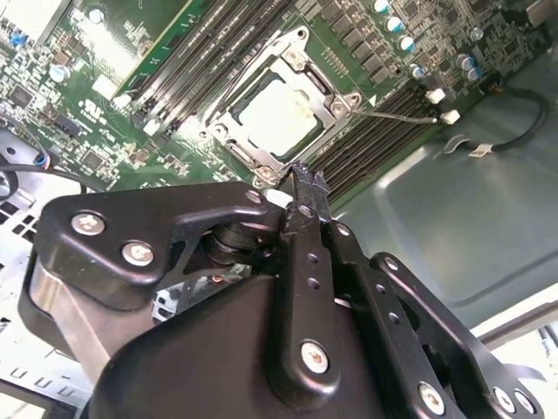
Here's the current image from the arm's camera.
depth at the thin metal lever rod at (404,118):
245 mm
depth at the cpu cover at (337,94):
231 mm
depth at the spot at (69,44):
212 mm
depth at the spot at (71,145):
248 mm
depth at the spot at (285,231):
107 mm
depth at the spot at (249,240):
110 mm
